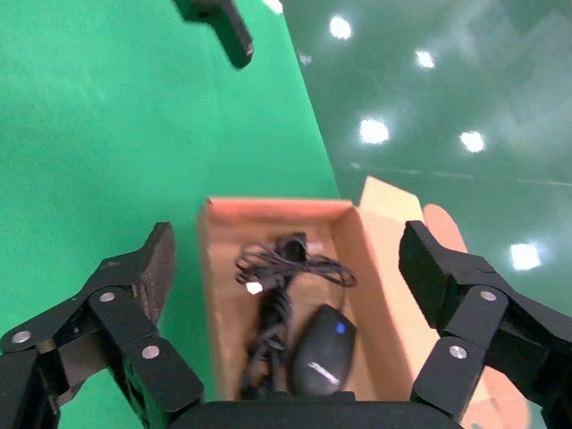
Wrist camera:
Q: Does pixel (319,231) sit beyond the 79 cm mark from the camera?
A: No.
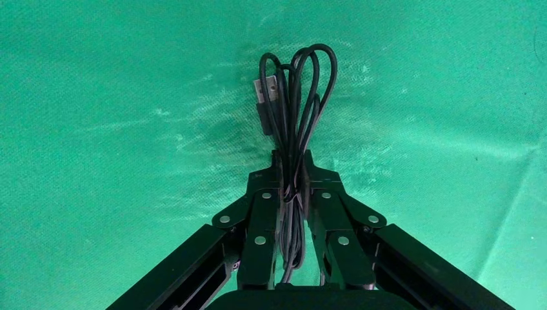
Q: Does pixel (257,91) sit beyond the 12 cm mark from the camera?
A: Yes.
